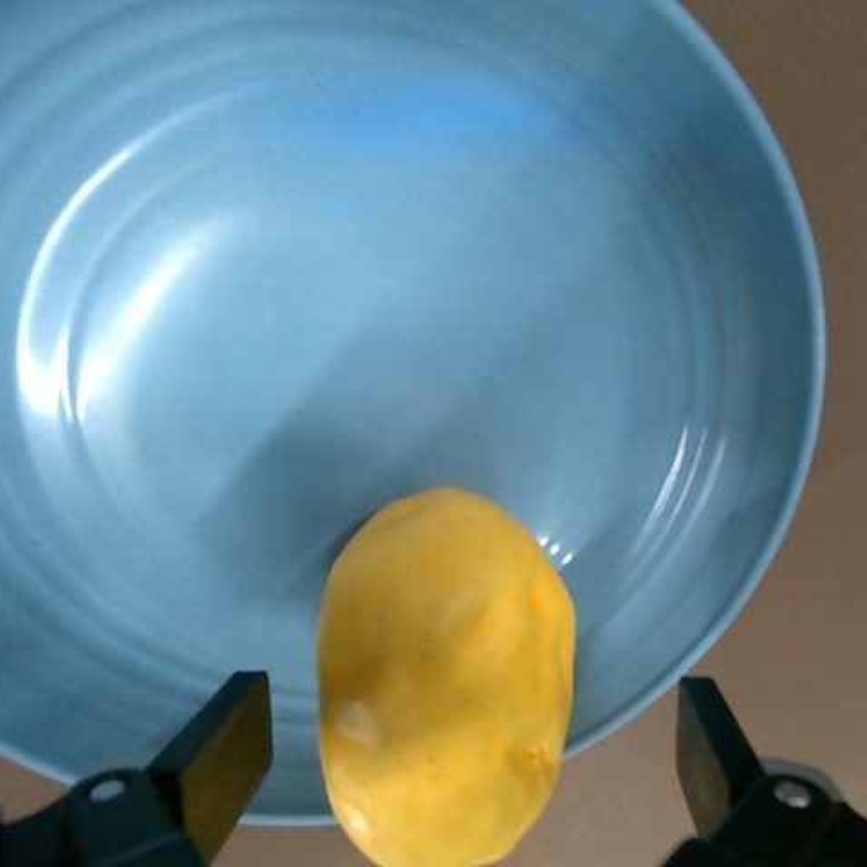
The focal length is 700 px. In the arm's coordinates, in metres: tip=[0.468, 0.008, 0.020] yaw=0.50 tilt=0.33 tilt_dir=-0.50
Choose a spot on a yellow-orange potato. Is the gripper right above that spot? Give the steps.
Yellow-orange potato: pixel (450, 678)
Spot straight below the gripper: (480, 690)
Offset right in the picture ≈ -0.008 m
Offset up in the picture ≈ 0.028 m
Picture right, in the arm's axes = (cos(yaw), sin(yaw)) = (cos(0.50), sin(0.50)) = (0.878, 0.479)
Picture up, in the arm's axes = (-sin(yaw), cos(yaw)) = (-0.479, 0.878)
Move = offset right × picture right + offset up × picture up = -0.008 × (0.878, 0.479) + 0.028 × (-0.479, 0.878) = (-0.020, 0.021) m
Goal = tip + move = (0.468, 0.008) + (-0.020, 0.021) = (0.448, 0.029) m
Distance to move = √((-0.020)² + 0.021²) = 0.029 m
Lined up (within 0.02 m)? 0.029 ≥ 0.02, so no
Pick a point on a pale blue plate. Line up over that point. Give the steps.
Pale blue plate: pixel (721, 271)
Spot straight below the gripper: (480, 690)
Offset right in the picture ≈ 0.057 m
Offset up in the picture ≈ 0.093 m
Picture right, in the arm's axes = (cos(yaw), sin(yaw)) = (cos(0.50), sin(0.50)) = (0.878, 0.479)
Picture up, in the arm's axes = (-sin(yaw), cos(yaw)) = (-0.479, 0.878)
Move = offset right × picture right + offset up × picture up = 0.057 × (0.878, 0.479) + 0.093 × (-0.479, 0.878) = (0.005, 0.109) m
Goal = tip + move = (0.468, 0.008) + (0.005, 0.109) = (0.473, 0.117) m
Distance to move = √(0.005² + 0.109²) = 0.109 m
Lined up already (within 0.02 m)? 0.109 ≥ 0.02, so no
